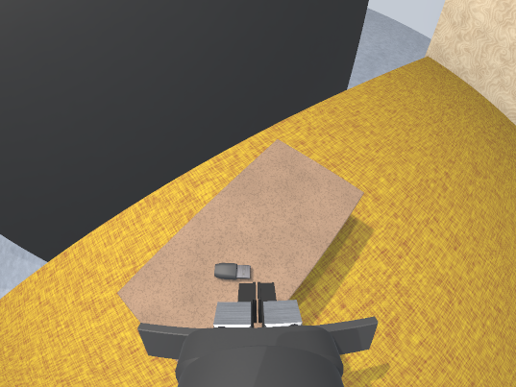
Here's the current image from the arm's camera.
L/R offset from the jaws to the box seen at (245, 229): left: 0.01 metres
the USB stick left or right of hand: left
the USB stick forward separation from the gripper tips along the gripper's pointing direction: 0.05 metres
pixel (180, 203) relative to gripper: left: 0.11 metres, up: 0.01 metres and forward: 0.21 metres
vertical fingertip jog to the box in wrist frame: up: 0.01 metres
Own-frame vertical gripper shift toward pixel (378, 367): down
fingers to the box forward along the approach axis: 0.09 metres
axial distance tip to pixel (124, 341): 0.06 metres
